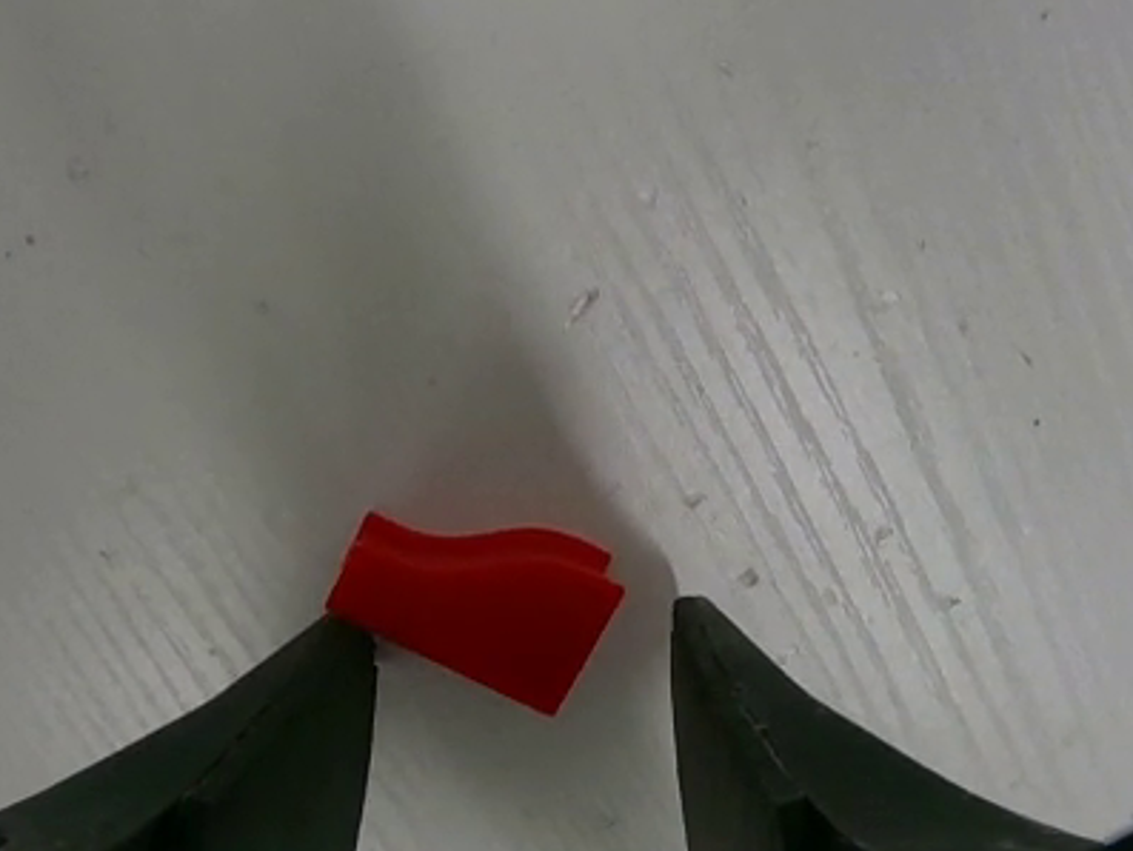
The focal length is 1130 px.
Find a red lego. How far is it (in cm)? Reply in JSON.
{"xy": [480, 603], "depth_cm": 14.0}
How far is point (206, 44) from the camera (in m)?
0.134
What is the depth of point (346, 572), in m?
0.142
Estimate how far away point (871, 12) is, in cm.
13.9
